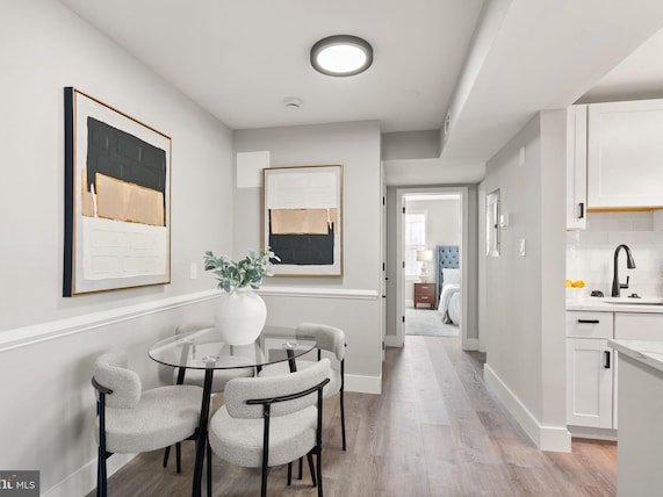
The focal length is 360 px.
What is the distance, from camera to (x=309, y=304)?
11.2 feet

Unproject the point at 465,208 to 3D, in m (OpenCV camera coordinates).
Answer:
(1.81, -0.54, 4.85)

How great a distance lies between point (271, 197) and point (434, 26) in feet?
6.65

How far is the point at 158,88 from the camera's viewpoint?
252cm

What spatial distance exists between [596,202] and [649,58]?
0.91 meters

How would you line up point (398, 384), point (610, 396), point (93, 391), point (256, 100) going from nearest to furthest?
point (93, 391)
point (610, 396)
point (256, 100)
point (398, 384)

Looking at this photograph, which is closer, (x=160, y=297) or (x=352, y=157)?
(x=160, y=297)

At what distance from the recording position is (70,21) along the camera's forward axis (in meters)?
1.85

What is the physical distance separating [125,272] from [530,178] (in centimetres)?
277

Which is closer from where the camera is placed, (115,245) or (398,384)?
(115,245)

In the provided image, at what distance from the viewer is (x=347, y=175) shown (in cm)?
335

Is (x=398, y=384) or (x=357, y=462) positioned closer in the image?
(x=357, y=462)

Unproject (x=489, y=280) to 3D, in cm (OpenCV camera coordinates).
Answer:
(161, 33, 366)

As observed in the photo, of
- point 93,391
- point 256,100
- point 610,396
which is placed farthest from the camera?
point 256,100

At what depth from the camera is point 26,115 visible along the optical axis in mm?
1620

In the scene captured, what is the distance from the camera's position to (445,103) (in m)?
2.98

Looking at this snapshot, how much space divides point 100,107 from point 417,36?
1825mm

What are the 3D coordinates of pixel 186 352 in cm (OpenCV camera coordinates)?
(-76, 55, 188)

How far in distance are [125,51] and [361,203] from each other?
2.07 metres

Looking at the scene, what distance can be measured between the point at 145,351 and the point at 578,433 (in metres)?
3.01

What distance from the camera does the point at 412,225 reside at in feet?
27.8

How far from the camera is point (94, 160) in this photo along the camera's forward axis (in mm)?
1925

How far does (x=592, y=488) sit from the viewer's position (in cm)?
196
